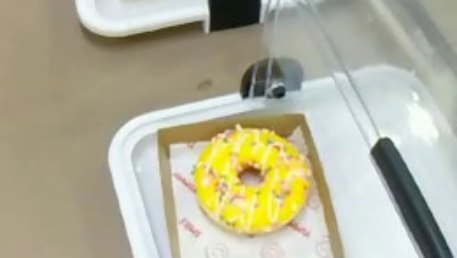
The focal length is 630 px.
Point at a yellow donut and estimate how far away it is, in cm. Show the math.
Position in the image: (247, 209)
Edge pixels: (204, 149), (299, 212)
Size in pixels = sqrt((299 - 204)^2 + (212 - 149)^2) = 114 px
Real size ≈ 9.4 cm
Depth = focal length * real size / size in pixels = 630 * 9.4 / 114 = 51.9 cm
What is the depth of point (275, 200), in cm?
50.0
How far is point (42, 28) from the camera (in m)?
0.608
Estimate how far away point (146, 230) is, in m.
0.479
